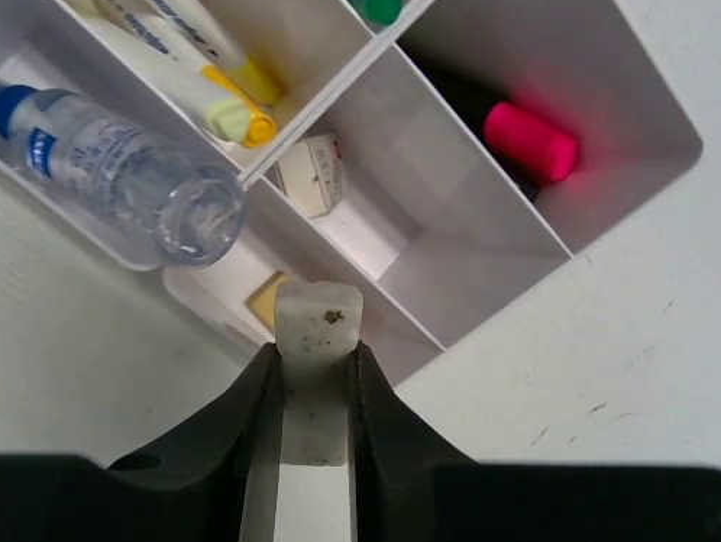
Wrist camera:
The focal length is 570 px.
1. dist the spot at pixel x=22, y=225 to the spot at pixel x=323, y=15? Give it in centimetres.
Approx. 16.0 cm
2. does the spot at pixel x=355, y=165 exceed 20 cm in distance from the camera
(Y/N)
Y
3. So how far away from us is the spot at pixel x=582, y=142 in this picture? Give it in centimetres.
Approx. 21.8 cm
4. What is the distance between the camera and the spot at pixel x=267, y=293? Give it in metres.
Approx. 0.267 m
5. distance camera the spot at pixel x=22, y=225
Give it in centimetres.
Approx. 23.5 cm
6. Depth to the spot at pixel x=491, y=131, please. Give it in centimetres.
Approx. 22.5 cm
